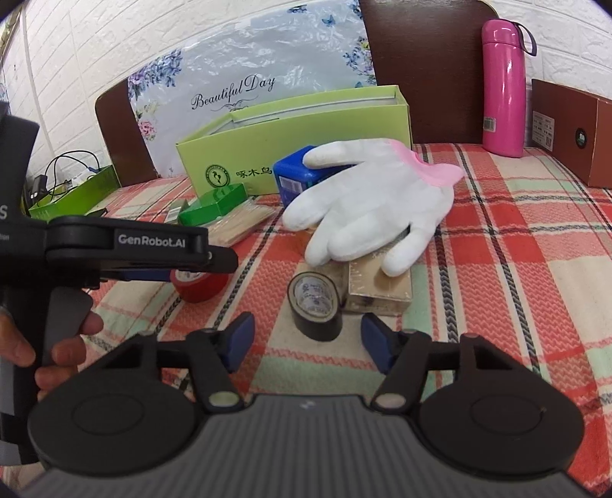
Prompt: What is the depth value of pixel (220,302) (cm)? No need to be exact. Number only.
Response: 21

Prompt: What's the depth to pixel (171,153) (cm)? No need to be exact. Number only.
Response: 53

Prompt: the depth at pixel (312,173) (cm)? No need to be exact. Number only.
Response: 23

